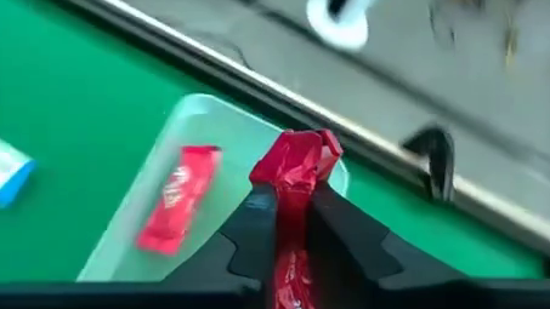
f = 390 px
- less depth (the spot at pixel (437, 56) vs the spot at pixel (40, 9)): The spot at pixel (40, 9).
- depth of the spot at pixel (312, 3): 69.3 inches.
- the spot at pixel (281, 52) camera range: 62.8 inches.
